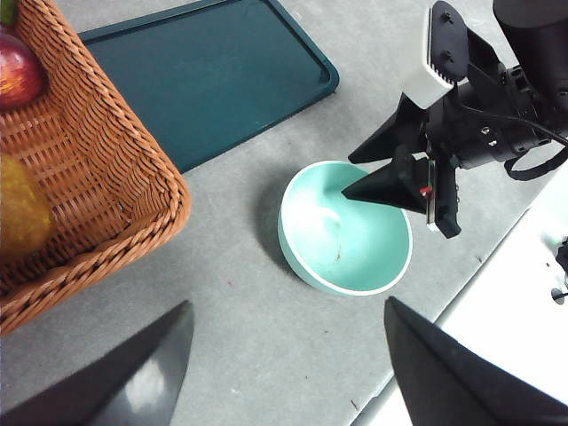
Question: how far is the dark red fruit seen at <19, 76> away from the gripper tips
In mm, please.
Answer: Estimated at 281 mm.

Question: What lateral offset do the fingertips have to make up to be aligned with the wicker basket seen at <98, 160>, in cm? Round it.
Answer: Looks like 15 cm left.

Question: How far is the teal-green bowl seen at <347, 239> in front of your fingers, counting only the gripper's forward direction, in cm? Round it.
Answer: 26 cm more.

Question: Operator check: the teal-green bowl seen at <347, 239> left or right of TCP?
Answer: For the teal-green bowl seen at <347, 239>, it's right.

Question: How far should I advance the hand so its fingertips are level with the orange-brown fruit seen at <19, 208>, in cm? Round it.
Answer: 13 cm more.

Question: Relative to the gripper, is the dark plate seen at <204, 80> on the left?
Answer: yes

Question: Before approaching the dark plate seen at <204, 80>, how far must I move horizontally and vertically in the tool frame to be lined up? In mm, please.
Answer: The sideways and vertical offset from the gripper's axis to the dark plate seen at <204, 80> is 88 mm left and 54 mm up.

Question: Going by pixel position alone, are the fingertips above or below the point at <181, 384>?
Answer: The fingertips appear above the point at <181, 384> in the photo.

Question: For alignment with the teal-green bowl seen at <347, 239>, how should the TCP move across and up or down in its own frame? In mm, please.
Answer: Move the gripper 55 mm right and 91 mm down.

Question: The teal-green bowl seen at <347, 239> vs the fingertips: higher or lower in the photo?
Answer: The teal-green bowl seen at <347, 239> is higher in the photo.

